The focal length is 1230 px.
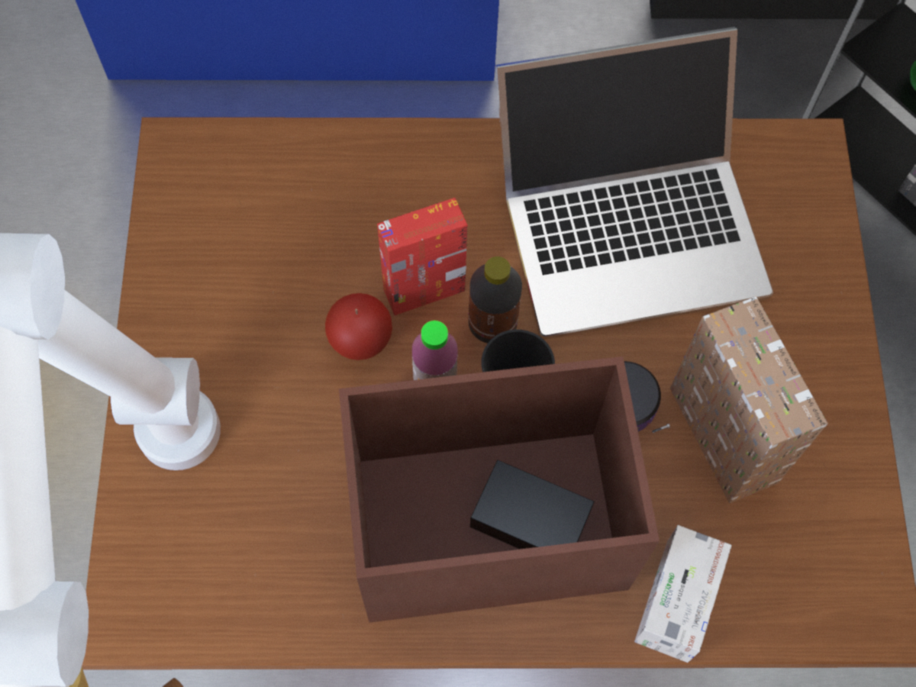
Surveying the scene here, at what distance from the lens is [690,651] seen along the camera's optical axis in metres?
1.333

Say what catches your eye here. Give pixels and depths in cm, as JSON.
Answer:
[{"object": "laptop", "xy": [627, 183], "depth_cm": 162.1}]

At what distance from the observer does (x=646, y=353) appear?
5.042 ft

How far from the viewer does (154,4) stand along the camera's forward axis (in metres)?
2.554

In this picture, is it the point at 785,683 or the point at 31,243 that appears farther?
the point at 785,683

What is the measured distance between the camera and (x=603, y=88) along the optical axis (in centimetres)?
153.9

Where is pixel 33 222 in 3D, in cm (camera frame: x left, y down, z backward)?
(91.4, -26.0, -264.6)

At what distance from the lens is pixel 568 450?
4.859 ft

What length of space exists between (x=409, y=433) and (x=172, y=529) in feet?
0.996

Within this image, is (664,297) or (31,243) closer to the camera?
(31,243)

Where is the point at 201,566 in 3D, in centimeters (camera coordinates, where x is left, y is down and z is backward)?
(29.7, 25.8, -142.2)

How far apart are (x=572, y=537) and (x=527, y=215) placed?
43.8 cm

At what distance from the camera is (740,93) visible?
9.191ft

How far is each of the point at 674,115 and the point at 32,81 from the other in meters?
1.763

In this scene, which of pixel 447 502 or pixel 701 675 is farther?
pixel 701 675

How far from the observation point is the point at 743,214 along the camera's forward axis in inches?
63.21

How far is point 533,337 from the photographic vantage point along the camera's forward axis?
4.736 ft

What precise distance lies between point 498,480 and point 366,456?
0.161m
